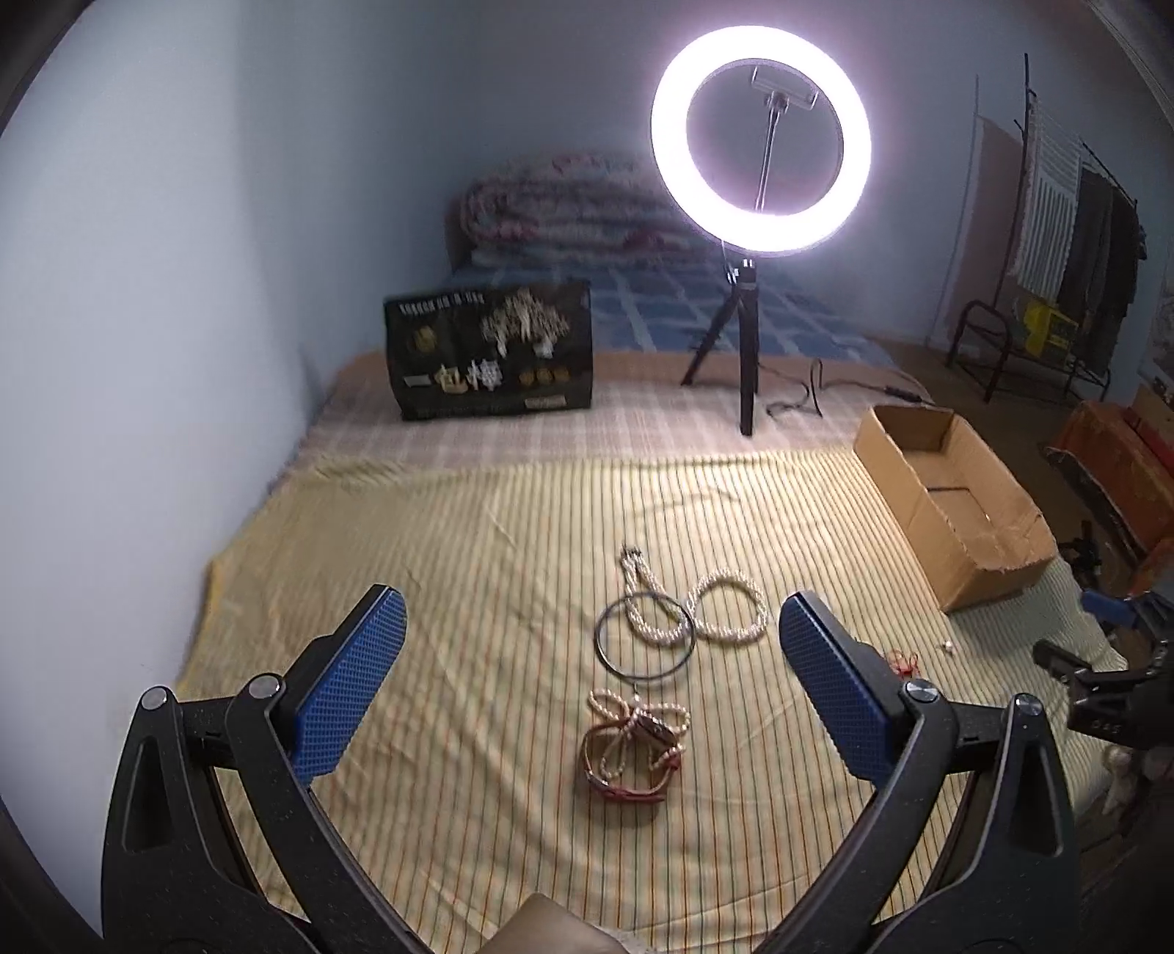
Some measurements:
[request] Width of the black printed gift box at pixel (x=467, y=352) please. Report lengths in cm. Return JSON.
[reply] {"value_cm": 14.4}
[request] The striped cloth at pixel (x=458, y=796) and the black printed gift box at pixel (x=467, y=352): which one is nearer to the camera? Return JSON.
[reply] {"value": "striped cloth"}
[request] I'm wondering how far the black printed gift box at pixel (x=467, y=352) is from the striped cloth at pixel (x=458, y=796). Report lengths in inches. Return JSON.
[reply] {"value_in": 16.9}
